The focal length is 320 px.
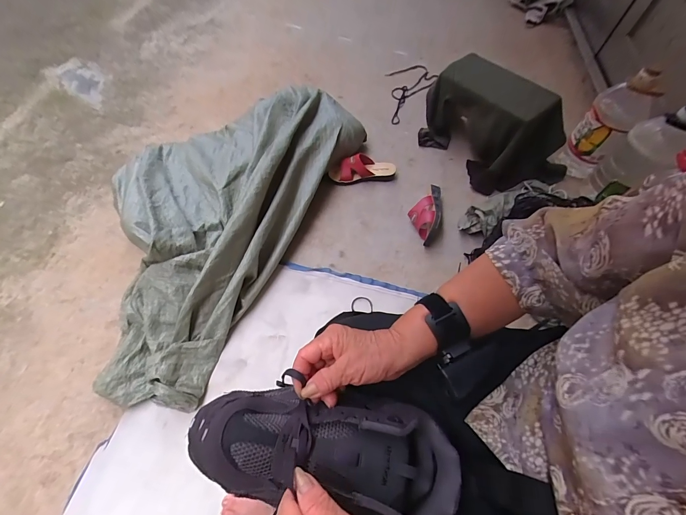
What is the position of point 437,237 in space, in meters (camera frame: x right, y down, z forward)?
(0.294, -0.061, 1.000)

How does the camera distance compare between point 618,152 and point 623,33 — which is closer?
point 618,152

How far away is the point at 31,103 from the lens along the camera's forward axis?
4.587ft

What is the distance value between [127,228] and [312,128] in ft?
2.051

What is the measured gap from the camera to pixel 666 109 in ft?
3.113

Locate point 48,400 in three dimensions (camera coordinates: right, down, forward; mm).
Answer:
(-714, 347, 779)

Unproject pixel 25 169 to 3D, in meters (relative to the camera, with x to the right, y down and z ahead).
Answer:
(-1.210, -0.335, 1.221)

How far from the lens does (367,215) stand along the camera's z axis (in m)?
1.064

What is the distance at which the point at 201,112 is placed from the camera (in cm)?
141.7

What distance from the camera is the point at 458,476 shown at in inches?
12.48

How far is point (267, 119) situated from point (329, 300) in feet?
2.116

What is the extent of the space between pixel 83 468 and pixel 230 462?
67.9cm

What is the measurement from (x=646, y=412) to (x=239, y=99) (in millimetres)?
1601

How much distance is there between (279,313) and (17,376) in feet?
2.210

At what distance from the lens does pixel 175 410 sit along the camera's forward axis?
0.750 meters

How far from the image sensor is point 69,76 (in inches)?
62.90

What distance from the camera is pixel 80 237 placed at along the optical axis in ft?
3.496

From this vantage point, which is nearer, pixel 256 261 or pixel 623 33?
pixel 256 261

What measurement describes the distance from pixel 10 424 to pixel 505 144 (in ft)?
5.055

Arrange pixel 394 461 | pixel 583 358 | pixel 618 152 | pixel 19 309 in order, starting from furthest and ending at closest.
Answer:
pixel 618 152
pixel 19 309
pixel 394 461
pixel 583 358

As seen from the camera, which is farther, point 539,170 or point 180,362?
point 539,170

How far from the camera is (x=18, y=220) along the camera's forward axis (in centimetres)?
109.3

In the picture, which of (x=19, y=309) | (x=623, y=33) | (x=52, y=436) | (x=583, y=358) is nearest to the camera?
(x=583, y=358)
